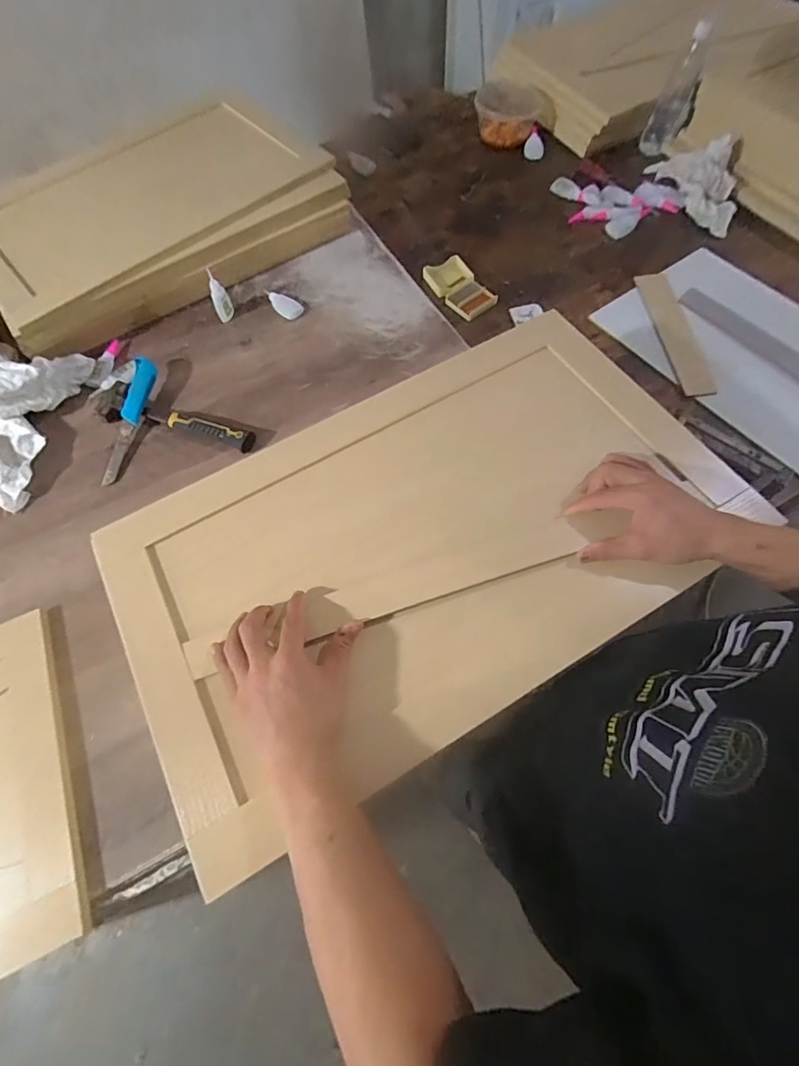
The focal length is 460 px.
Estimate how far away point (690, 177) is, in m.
0.85
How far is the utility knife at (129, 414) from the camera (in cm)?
76.4
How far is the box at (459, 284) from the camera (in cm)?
87.6
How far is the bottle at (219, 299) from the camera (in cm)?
84.8
